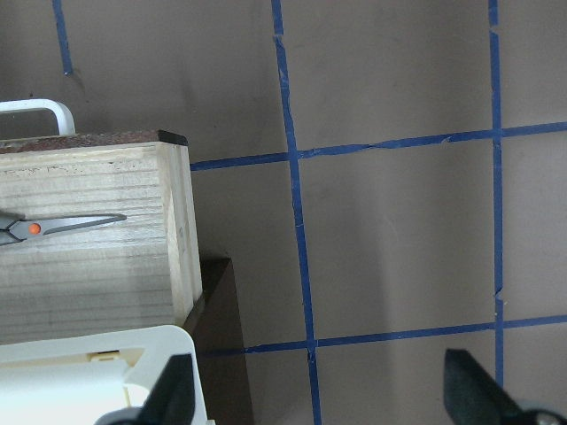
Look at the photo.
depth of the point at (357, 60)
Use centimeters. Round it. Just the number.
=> 47
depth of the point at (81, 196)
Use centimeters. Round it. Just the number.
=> 37
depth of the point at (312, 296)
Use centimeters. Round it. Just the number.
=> 51
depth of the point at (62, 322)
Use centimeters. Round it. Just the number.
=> 39
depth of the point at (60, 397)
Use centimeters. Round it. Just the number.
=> 24
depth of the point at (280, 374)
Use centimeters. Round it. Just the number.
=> 53
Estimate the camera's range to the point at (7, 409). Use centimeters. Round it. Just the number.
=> 24
